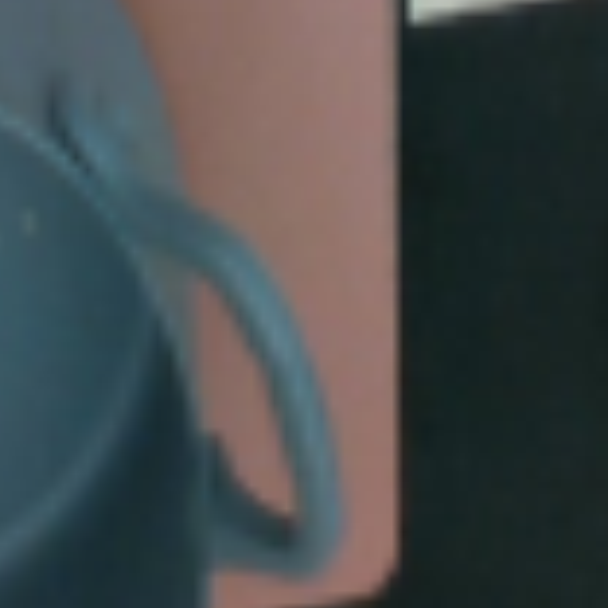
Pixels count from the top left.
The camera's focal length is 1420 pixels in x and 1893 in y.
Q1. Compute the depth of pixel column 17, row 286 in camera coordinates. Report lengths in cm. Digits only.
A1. 24.8

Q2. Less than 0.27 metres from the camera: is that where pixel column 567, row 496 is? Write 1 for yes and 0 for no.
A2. 0

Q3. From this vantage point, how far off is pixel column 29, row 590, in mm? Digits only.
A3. 260

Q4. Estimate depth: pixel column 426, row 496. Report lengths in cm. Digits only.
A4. 35.5

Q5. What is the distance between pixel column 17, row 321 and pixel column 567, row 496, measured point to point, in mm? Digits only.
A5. 159

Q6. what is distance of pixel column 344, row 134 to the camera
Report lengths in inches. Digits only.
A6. 10.4

